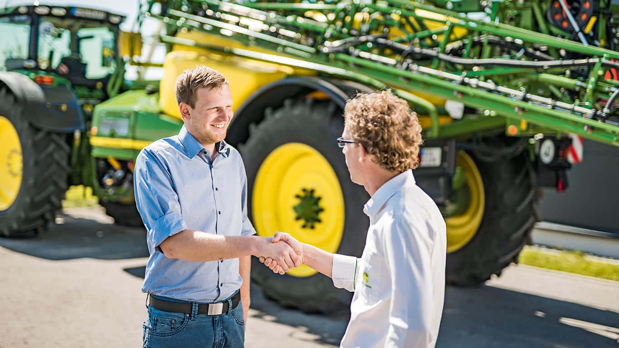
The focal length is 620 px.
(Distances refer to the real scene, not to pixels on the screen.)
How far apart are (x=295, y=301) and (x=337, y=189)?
94 centimetres

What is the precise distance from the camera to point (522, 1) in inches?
180

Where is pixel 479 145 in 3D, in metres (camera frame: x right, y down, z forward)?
(1.43, -0.24, 5.18)

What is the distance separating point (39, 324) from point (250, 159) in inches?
79.4

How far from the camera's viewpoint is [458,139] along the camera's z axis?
4996 mm

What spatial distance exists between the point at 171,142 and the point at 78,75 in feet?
21.9

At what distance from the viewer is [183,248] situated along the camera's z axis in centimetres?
207

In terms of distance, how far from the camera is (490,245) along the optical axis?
579 centimetres

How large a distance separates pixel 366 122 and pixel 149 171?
2.63 ft

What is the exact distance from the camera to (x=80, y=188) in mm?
12664

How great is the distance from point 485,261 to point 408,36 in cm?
236

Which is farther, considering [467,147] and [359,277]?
[467,147]

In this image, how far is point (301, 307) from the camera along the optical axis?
482 centimetres

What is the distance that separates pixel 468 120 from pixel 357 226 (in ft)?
4.03

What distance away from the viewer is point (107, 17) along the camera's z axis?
8.30 metres

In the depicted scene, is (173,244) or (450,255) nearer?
(173,244)

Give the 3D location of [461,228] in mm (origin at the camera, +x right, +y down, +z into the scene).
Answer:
(1507, 541, 6117)

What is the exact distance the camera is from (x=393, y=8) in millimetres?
4727

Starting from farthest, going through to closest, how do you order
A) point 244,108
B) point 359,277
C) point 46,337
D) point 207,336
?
1. point 244,108
2. point 46,337
3. point 207,336
4. point 359,277

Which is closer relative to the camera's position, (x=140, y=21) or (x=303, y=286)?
(x=303, y=286)

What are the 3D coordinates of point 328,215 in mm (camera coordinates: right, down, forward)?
(151, 321, 4824)

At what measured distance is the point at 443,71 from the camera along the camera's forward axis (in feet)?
14.7

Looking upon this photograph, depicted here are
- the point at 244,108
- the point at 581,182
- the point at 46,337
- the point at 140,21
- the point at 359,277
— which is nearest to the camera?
the point at 359,277
